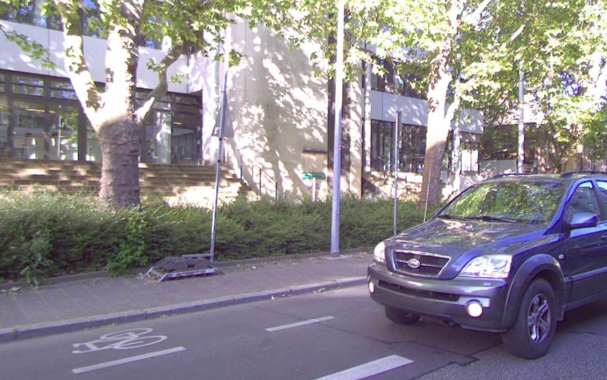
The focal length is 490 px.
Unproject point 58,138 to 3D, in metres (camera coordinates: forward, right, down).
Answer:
(22.65, -11.04, -2.22)

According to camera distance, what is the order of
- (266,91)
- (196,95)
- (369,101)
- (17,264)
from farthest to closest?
1. (369,101)
2. (196,95)
3. (266,91)
4. (17,264)

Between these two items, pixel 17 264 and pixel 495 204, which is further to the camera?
pixel 17 264

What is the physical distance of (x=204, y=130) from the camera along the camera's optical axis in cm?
2090

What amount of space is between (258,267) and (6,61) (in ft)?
48.1

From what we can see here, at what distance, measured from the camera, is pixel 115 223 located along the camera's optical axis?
8141mm

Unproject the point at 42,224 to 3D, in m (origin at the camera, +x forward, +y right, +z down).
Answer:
(7.32, -3.78, 0.48)

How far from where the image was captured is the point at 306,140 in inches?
802

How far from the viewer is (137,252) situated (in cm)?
810

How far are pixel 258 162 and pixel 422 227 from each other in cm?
1430

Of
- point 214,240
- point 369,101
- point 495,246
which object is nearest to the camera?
point 495,246

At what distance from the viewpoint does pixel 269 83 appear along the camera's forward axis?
1928 centimetres

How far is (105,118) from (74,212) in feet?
5.37

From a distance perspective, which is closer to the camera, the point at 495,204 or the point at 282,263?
the point at 495,204

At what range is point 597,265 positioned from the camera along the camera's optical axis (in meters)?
5.08

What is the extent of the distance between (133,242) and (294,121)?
1260cm

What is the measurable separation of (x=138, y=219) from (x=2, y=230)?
6.36ft

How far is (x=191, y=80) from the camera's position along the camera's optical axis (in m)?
22.1

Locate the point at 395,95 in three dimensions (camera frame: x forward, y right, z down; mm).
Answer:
(30672, 5821, -5702)

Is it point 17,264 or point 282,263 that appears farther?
point 282,263

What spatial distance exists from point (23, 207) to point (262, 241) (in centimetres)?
426

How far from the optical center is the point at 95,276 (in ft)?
25.4

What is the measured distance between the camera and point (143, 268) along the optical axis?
8186 mm
